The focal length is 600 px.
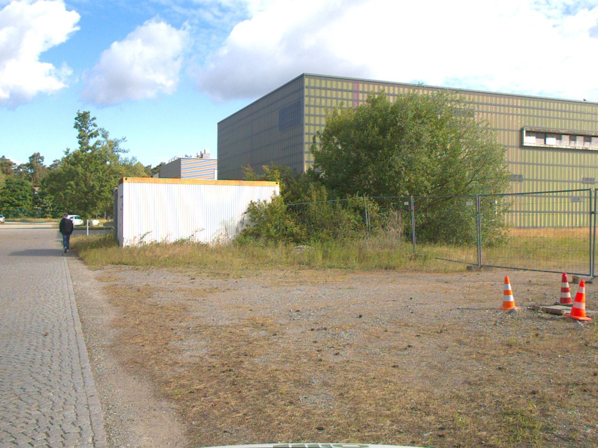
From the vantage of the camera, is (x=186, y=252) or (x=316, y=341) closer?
(x=316, y=341)

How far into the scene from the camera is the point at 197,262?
18.7 m

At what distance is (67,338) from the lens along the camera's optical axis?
754 cm

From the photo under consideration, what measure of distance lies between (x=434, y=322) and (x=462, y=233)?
18.8m

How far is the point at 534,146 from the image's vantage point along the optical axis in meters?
47.1

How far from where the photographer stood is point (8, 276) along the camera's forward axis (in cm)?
1510

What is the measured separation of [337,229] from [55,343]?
16.8 meters

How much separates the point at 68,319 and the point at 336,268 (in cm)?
909

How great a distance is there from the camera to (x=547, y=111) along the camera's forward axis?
47.5 m

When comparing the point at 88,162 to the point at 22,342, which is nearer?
the point at 22,342

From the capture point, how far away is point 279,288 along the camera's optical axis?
41.6 ft

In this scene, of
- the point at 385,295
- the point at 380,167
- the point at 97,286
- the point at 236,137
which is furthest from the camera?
the point at 236,137

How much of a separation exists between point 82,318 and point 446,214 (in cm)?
1971

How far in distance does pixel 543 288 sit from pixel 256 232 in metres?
12.9

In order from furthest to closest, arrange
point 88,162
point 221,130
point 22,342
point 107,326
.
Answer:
point 88,162
point 221,130
point 107,326
point 22,342

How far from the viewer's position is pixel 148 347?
6.96 metres

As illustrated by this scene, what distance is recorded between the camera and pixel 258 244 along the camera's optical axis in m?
21.7

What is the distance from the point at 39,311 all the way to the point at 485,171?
66.0 feet

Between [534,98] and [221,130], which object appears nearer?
[534,98]

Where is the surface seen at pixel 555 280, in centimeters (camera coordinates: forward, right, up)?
(1344, 568, -119)

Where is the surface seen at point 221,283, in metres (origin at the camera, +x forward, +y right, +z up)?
(13.37, -1.71, -1.27)

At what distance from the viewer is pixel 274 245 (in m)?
22.4

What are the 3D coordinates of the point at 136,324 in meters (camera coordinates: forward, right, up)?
(8.52, -2.30, -1.36)
